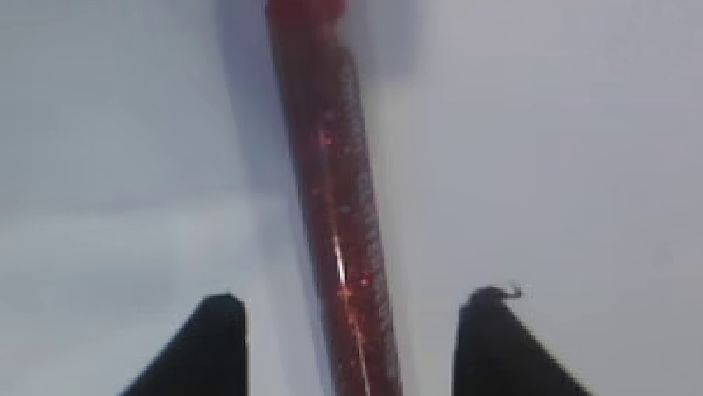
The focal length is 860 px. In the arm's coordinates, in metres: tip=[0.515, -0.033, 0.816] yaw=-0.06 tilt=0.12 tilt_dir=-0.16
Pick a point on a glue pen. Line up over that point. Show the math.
Glue pen: at (328, 193)
Going straight down, the gripper lands at: (322, 218)
Gap right in the image ≈ 0.001 m
Gap up in the image ≈ 0.005 m
Image right, in the arm's axes = (cos(yaw), sin(yaw)) = (cos(-0.06), sin(-0.06)) = (0.998, -0.060)
Image up, in the arm's axes = (-sin(yaw), cos(yaw)) = (0.060, 0.998)
Move = gap right * image right + gap up * image up = 0.001 * (0.998, -0.060) + 0.005 * (0.060, 0.998) = (0.001, 0.005) m
Target = tip + move = (0.515, -0.033) + (0.001, 0.005) = (0.516, -0.028) m
Length of the move = sqrt(0.001^2 + 0.005^2) = 0.005 m
Lined up to begin with (within 0.02 m)? 0.005 < 0.02, so yes
